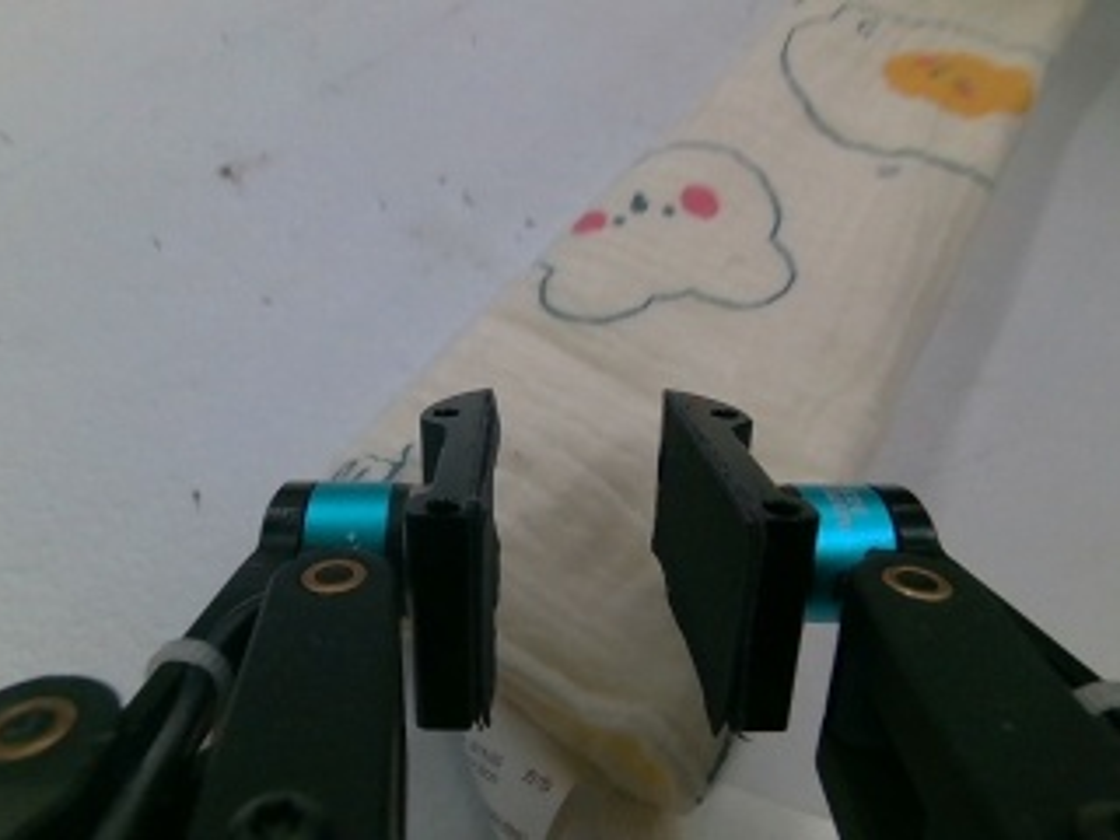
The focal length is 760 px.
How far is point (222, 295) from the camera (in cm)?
16.4
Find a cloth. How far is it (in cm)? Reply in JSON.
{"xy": [743, 281], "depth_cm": 14.3}
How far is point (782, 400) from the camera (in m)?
0.130
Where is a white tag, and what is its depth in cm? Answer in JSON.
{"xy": [523, 764], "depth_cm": 9.7}
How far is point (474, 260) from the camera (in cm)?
17.5
